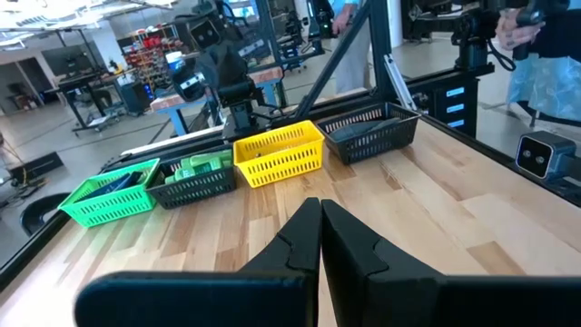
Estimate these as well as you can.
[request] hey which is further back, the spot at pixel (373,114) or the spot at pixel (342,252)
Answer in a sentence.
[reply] The spot at pixel (373,114) is further away.
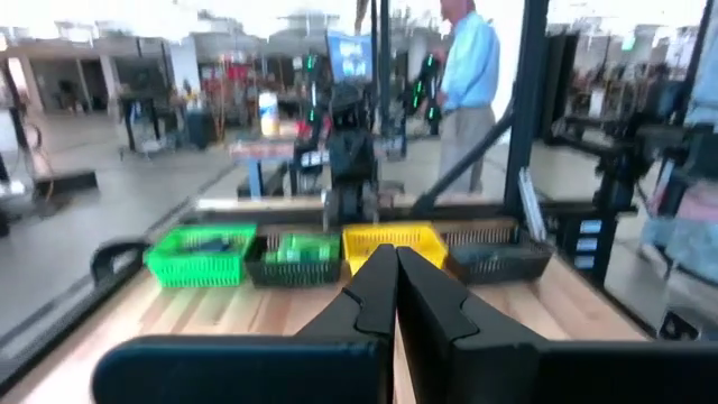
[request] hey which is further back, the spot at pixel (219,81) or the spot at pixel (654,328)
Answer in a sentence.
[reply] The spot at pixel (219,81) is further away.
